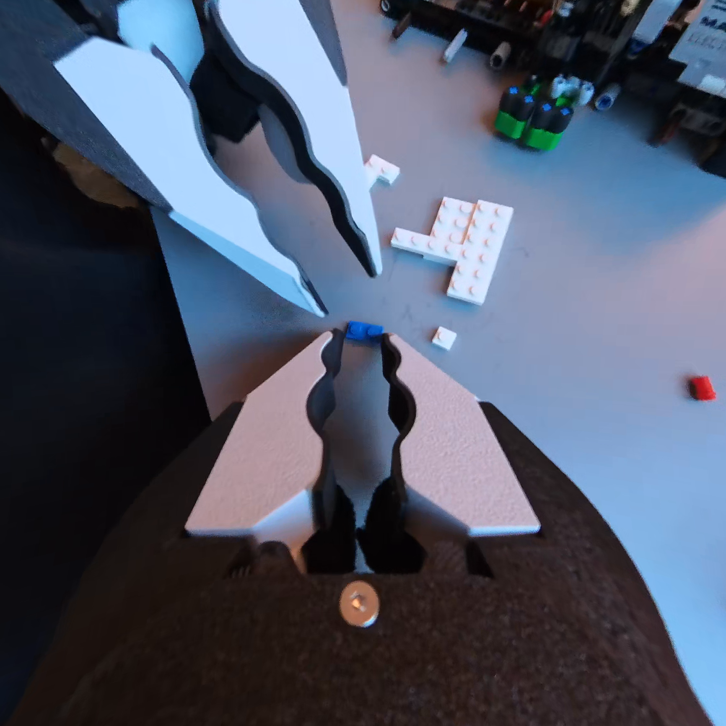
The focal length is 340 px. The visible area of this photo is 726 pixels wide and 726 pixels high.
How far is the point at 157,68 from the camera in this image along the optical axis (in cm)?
9.8

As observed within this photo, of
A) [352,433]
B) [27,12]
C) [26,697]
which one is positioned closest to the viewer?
[26,697]

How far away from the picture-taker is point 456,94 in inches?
7.10

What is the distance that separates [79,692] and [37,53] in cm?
13.8

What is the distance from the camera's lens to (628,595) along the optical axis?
53 millimetres

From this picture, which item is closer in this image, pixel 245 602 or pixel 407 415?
pixel 245 602

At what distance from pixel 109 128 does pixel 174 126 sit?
0.055 feet

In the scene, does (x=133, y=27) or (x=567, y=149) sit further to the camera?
(x=567, y=149)

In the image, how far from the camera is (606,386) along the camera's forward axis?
141 millimetres

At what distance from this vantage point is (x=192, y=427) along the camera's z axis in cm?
16.4

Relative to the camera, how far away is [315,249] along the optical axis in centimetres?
17.1

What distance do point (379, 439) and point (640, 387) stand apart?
111 mm

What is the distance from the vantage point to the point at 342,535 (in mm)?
139

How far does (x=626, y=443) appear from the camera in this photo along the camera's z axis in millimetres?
135

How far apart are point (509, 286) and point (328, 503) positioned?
126 mm

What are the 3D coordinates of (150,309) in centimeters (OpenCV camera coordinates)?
(-10.9, -2.7, 17.5)

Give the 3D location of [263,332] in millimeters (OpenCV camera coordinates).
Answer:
(-48, -14, 164)

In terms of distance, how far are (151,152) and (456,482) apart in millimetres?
125

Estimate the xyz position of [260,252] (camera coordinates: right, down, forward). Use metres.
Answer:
(-0.037, -0.039, 0.123)

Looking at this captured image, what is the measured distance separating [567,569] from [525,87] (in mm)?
199

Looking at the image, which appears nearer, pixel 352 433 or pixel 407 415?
pixel 407 415

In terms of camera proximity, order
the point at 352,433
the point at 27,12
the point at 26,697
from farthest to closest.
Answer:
the point at 352,433
the point at 27,12
the point at 26,697

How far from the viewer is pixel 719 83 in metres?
0.13
